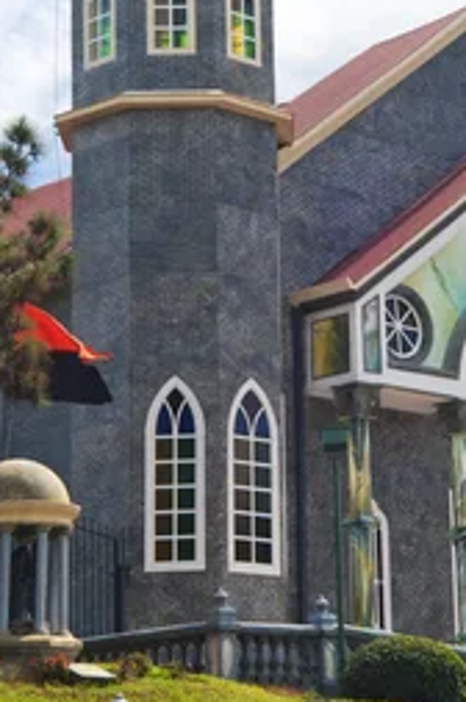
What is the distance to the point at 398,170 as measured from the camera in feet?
109

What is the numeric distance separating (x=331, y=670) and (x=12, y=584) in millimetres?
3945

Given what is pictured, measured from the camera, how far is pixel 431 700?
2480 cm

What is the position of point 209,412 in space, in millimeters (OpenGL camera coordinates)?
(-314, -817, -28921)

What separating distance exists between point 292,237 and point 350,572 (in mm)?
5166

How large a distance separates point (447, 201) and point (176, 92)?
176 inches

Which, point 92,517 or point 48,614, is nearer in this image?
point 48,614

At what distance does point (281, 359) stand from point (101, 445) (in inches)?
112

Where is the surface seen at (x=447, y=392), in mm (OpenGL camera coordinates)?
(3065, -596, -30468)

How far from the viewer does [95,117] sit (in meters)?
30.7

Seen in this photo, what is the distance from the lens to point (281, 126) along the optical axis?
30.9 meters

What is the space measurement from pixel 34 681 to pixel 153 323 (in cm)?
781

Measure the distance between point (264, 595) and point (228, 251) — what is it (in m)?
4.72

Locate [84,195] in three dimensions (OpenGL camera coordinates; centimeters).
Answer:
(-213, 223, -3074)

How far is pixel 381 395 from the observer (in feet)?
99.8

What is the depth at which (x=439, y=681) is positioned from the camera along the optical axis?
81.3 ft

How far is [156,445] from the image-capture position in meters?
29.0

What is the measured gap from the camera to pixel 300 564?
98.8ft

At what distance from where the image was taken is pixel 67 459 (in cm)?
3018

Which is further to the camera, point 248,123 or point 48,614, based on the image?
point 248,123
